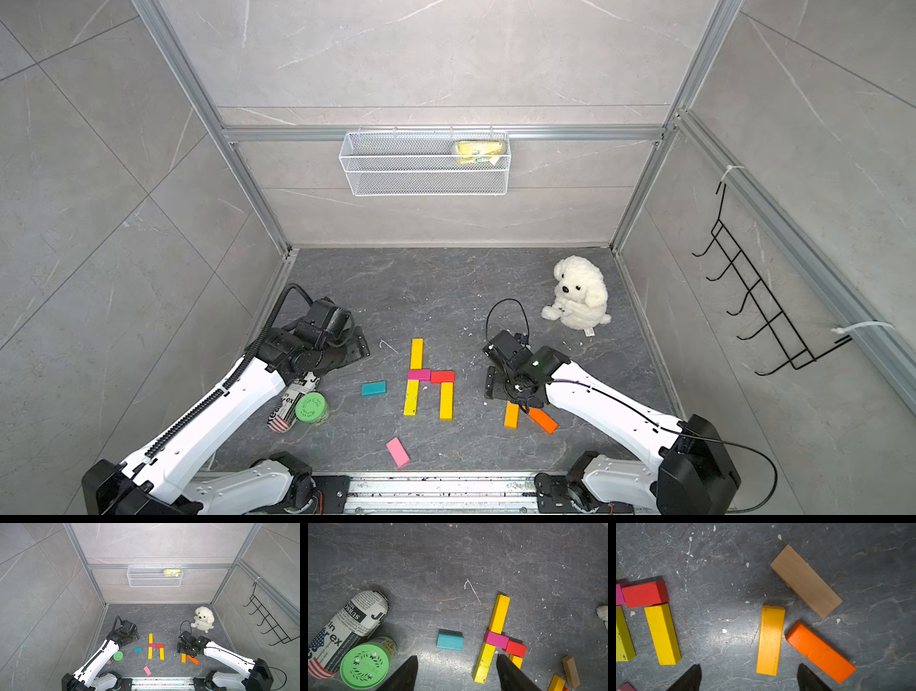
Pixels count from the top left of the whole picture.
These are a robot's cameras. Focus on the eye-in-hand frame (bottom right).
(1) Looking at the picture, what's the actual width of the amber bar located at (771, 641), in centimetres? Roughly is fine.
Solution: 3 cm
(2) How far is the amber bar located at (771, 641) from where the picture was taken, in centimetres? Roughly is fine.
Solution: 16 cm
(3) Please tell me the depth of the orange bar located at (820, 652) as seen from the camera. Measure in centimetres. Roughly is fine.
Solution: 15 cm
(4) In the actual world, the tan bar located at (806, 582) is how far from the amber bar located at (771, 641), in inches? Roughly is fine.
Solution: 3 in
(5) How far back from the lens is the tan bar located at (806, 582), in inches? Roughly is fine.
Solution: 6 in
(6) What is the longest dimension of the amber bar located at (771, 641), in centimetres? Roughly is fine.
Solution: 9 cm
